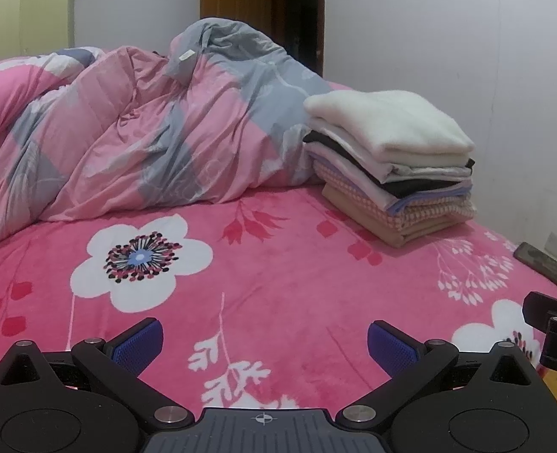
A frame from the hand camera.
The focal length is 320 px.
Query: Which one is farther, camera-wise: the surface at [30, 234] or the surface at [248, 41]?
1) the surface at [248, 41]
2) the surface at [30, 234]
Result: 1
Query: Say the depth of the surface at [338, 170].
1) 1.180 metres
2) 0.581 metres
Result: 2
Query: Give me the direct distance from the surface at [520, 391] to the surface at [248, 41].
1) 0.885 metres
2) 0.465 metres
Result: 1
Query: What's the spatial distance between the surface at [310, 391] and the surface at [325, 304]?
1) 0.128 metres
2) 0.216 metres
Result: 1
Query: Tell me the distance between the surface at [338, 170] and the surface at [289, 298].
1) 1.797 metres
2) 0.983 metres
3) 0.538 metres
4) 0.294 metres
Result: 4
